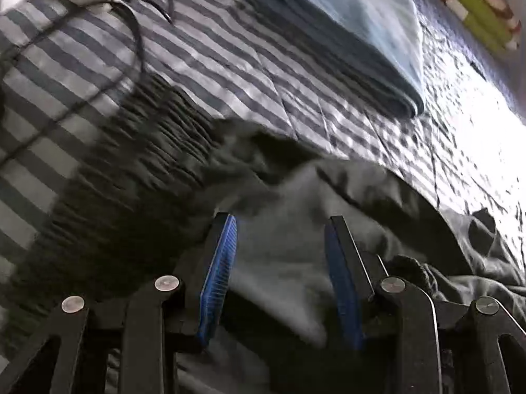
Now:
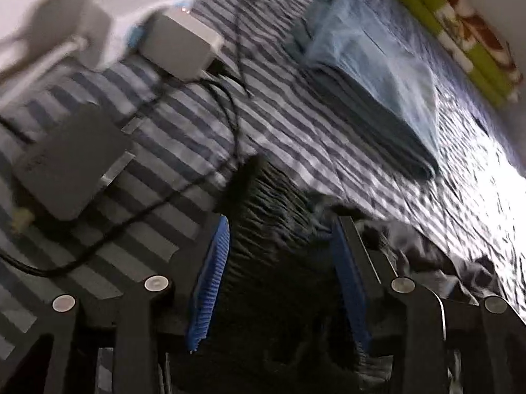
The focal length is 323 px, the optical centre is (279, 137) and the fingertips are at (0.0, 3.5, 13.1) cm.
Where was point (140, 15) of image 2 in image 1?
out of view
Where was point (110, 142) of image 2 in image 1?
out of view
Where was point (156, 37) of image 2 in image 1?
out of view
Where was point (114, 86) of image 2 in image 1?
[13, 24]
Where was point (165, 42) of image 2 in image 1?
out of view
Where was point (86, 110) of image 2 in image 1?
out of view
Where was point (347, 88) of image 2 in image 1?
[299, 10]
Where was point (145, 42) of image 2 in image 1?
out of view
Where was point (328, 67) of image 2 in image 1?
out of view
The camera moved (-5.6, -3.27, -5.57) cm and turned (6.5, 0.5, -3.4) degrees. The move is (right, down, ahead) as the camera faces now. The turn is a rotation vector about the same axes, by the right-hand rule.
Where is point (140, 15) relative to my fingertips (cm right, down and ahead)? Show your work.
Same point in image 1: out of view, so can't triangulate
Depth ≈ 21.3 cm
Right of the camera ≈ -10.4 cm
Down from the camera ≈ -9.1 cm
From the fingertips = (right, down, depth) − fingertips = (-10.4, -9.1, 21.3) − (0.0, 3.5, 13.1) = (-10.4, -12.6, 8.2) cm
Between the fingers? no
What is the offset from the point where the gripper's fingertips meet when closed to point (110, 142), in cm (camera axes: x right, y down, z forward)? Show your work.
Same point in image 1: out of view, so can't triangulate
Depth ≈ 16.1 cm
Right of the camera ≈ -9.3 cm
Down from the camera ≈ 0.3 cm
From the fingertips = (right, down, depth) − fingertips = (-9.3, 0.3, 16.1) − (0.0, 3.5, 13.1) = (-9.3, -3.2, 3.0) cm
Between the fingers? no
